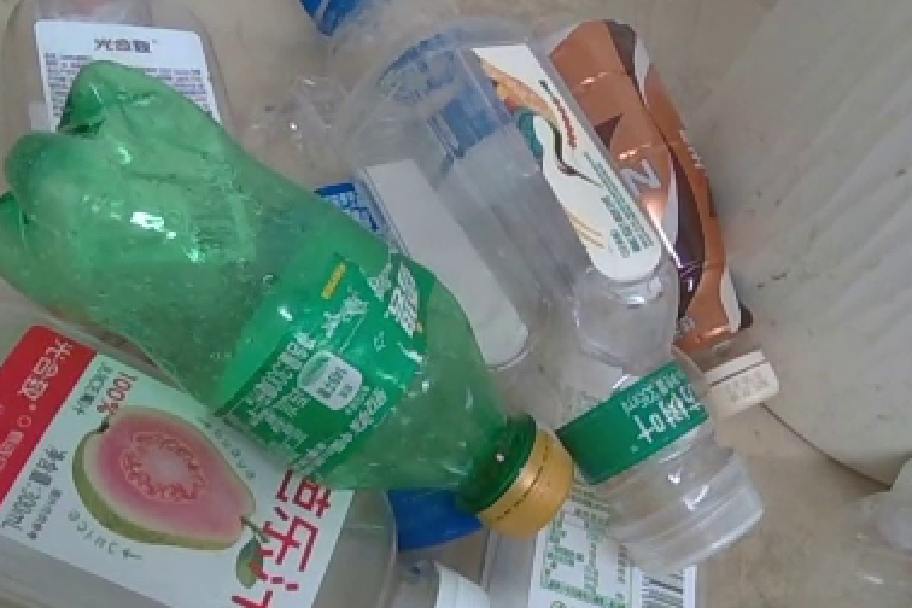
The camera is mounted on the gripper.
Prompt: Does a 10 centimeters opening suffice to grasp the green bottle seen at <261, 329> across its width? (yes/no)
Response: yes

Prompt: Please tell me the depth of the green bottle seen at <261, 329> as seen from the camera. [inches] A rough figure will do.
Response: ~8 inches

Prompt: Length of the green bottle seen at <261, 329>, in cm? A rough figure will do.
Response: ~14 centimeters

